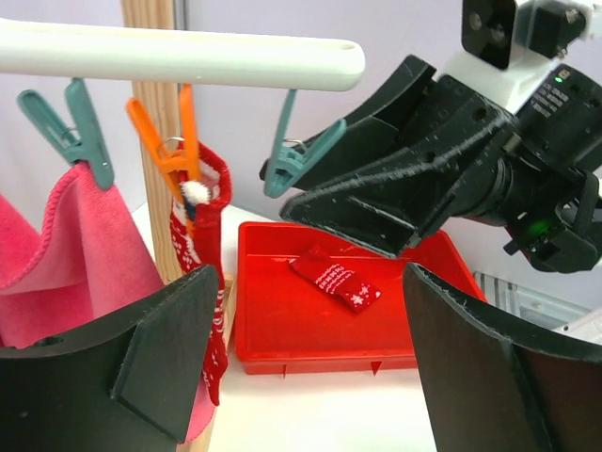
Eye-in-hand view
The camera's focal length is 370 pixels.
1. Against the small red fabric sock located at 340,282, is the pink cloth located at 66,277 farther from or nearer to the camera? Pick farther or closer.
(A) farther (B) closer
B
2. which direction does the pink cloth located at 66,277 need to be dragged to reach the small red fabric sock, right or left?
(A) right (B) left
A
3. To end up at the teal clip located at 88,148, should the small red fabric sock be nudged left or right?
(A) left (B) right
A
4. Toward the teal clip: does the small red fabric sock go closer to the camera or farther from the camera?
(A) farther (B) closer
B
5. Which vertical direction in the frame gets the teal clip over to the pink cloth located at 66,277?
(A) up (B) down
B
